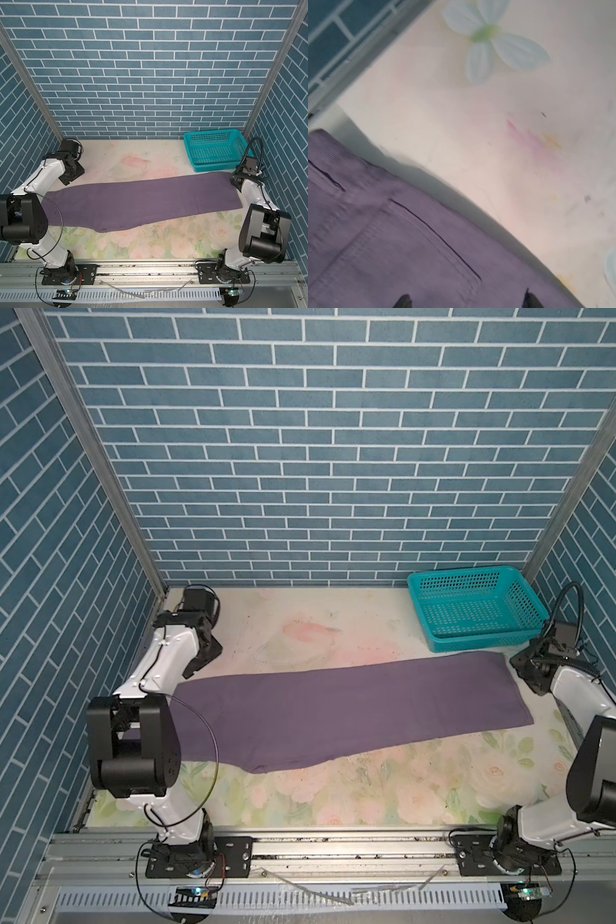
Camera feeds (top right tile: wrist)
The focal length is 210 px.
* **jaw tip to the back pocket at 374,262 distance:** 14 centimeters.
